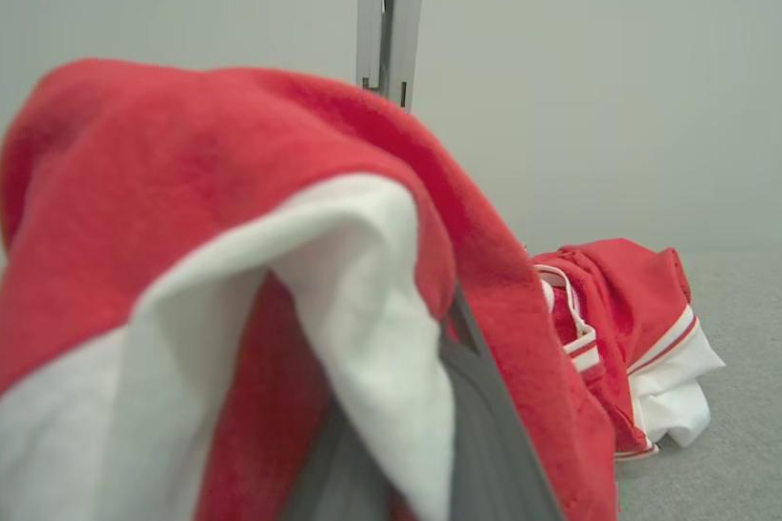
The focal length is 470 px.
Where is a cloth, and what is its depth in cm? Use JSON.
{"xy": [614, 285], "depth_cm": 30.8}
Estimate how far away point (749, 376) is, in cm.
34.9
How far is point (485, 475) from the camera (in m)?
0.061
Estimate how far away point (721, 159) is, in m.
0.858
